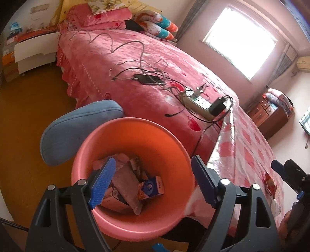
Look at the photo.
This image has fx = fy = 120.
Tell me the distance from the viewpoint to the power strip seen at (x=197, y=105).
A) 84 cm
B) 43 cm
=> B
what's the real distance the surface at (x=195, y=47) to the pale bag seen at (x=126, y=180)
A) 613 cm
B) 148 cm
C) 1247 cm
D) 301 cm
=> D
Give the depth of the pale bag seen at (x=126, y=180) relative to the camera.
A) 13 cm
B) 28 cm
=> B
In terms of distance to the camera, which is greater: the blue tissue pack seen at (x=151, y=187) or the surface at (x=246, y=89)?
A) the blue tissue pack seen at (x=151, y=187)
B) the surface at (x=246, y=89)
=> B
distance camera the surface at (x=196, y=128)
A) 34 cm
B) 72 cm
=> A
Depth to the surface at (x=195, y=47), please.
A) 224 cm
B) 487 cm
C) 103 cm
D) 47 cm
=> A
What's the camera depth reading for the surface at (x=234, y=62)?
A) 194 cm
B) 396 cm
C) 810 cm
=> A
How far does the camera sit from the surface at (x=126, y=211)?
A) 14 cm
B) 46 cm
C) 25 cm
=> C
